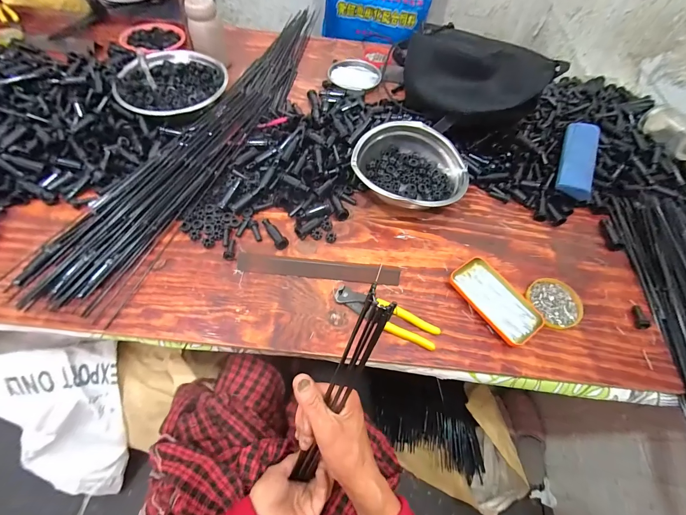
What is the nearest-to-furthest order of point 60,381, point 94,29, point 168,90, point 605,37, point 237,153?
point 237,153 → point 168,90 → point 60,381 → point 94,29 → point 605,37

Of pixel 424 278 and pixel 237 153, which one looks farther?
pixel 237 153

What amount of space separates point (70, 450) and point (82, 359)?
31.5 cm

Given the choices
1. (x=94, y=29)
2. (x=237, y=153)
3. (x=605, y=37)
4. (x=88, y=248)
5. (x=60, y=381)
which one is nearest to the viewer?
(x=88, y=248)

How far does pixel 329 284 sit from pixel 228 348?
182mm

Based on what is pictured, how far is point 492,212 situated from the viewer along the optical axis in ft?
2.016

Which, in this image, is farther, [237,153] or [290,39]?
[290,39]

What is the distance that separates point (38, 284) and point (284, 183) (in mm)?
409

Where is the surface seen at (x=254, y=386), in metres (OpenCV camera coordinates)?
(-0.164, 0.241, 0.577)

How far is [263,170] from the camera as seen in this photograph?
59.5cm

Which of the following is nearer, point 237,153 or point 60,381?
point 237,153

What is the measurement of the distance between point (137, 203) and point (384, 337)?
0.465 metres

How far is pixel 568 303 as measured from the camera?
1.681ft

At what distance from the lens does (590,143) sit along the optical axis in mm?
621

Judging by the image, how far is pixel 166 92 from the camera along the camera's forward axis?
0.665 meters

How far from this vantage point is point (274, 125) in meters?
0.669

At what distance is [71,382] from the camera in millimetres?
755

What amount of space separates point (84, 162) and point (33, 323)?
305mm

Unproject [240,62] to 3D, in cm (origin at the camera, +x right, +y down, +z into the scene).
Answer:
(-29.0, -54.8, 87.1)

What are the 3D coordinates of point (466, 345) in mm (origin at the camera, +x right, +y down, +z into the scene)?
(188, 134, 469)

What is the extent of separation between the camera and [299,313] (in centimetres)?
47.8

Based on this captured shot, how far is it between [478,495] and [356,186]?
1.002 metres

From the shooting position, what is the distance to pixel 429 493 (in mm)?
1027
